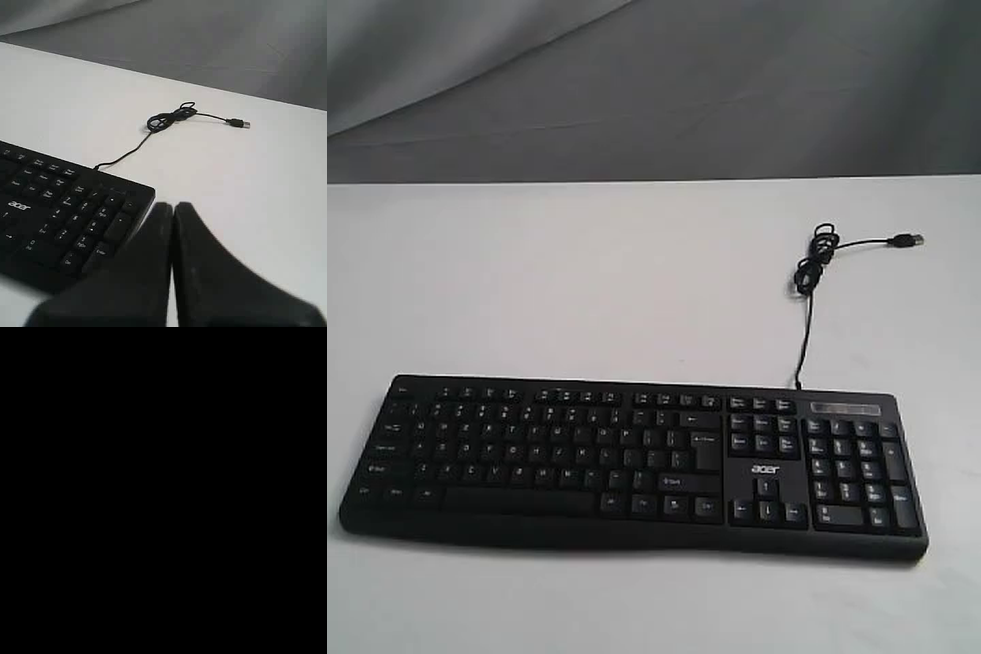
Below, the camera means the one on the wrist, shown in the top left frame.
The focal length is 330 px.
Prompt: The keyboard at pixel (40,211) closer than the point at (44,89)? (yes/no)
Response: Yes

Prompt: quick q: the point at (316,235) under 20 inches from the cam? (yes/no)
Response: Yes

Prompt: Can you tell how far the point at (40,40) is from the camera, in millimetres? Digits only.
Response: 1069

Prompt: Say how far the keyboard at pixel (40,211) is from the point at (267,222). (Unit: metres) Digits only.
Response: 0.228

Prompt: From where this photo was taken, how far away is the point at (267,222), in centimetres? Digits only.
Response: 35.6

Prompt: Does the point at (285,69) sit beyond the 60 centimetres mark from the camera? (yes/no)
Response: Yes

